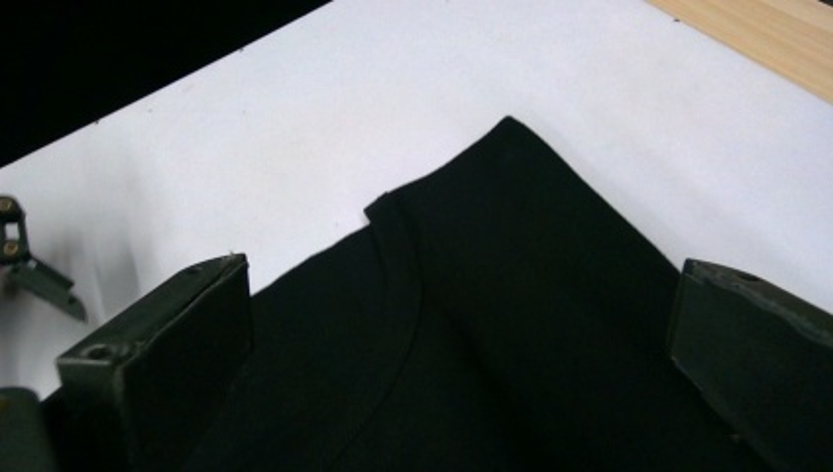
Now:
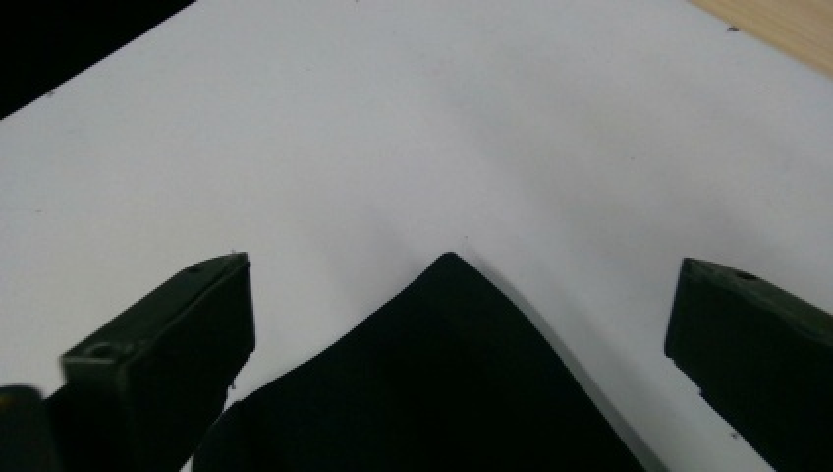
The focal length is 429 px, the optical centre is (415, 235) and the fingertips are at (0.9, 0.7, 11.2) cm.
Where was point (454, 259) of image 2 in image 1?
[512, 122]
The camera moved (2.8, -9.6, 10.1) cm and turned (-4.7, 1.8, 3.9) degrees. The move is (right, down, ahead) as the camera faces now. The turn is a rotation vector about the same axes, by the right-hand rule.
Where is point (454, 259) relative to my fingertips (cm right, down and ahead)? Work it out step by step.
Same point in image 1: (512, 122)
Lens distortion: small
With the camera's turn undone = (512, 122) rotated by (4.7, -1.8, -3.9) degrees = (491, 78)
Shift in y = 78 - 259 = -181 px
Pixels from centre = 78 - 235 = -157 px
Depth = (focal length * move down - pixels from centre * move ahead) / shift = (429 * (-9.6) - (-157) * 10.1) / (-181) = (-4118.4 - (-1585.7)) / (-181) = -2532.7 / (-181) = 14.0 cm
Right of the camera = (x - centre x) * depth / focal length = (454 - 415) * 14.0 / 429 = 1.3 cm
Down from the camera = (y - centre y) * depth / focal length = (259 - 235) * 14.0 / 429 = 0.8 cm
From the fingertips = (right, down, depth) - fingertips = (1.3, 0.8, 14.0) - (0.9, 0.7, 11.2) = (0.4, 0.1, 2.8) cm
Would closing now pinch that exact spot? no
